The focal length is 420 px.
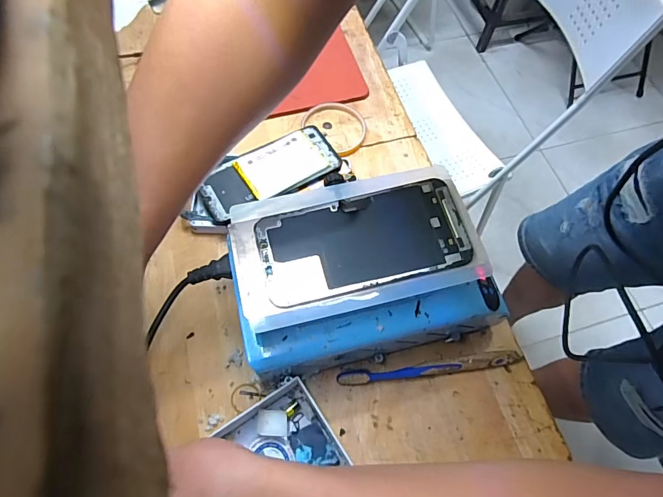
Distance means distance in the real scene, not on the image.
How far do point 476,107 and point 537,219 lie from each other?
85.1cm

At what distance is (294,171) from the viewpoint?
487 mm

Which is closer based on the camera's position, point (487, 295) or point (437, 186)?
point (437, 186)

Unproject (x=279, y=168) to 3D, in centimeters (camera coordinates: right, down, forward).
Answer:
(-6.1, -9.3, 48.5)

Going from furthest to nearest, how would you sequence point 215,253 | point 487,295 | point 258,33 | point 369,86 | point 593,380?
point 593,380 → point 369,86 → point 215,253 → point 487,295 → point 258,33

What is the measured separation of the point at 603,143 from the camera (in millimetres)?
1417

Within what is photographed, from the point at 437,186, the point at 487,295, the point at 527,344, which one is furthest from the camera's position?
the point at 527,344

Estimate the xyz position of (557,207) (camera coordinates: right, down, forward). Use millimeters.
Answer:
(400, -73, 742)

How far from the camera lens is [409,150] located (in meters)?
0.538

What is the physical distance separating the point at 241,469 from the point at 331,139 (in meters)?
0.398

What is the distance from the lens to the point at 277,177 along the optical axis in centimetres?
48.0

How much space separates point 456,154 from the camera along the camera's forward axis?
0.915 m

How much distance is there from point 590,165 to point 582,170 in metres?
0.036

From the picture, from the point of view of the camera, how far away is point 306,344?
34.8 cm

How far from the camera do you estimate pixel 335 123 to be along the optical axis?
552mm

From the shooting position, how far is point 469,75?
1548mm

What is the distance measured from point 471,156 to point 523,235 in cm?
21.2

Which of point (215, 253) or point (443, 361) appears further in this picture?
point (215, 253)

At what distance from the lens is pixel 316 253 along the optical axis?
1.042ft

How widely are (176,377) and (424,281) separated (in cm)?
25.9

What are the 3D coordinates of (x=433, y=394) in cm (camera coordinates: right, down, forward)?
(10.0, 14.3, 41.0)

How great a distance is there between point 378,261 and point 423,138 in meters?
0.694

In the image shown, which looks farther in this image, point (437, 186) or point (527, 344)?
point (527, 344)
